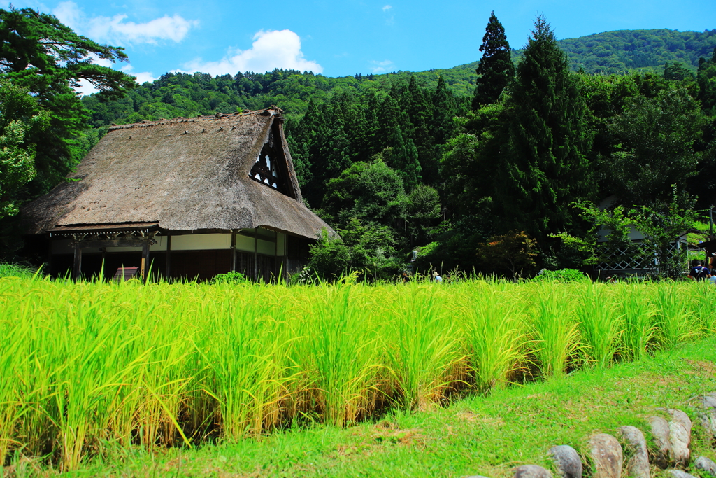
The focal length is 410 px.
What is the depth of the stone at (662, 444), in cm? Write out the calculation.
Edge pixels: (656, 415), (664, 468)
True size ≈ 30.6 cm
Apparent size = √((664 − 656)² + (468 − 415)²) = 54 px
Depth = focal length × true size / apparent size = 410 × 30.6 / 54 = 232.3 cm
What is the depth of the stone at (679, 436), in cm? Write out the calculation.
Edge pixels: (679, 410), (681, 463)
True size ≈ 32.3 cm
Apparent size = √((681 − 679)² + (463 − 410)²) = 53 px
Depth = focal length × true size / apparent size = 410 × 32.3 / 53 = 249.9 cm
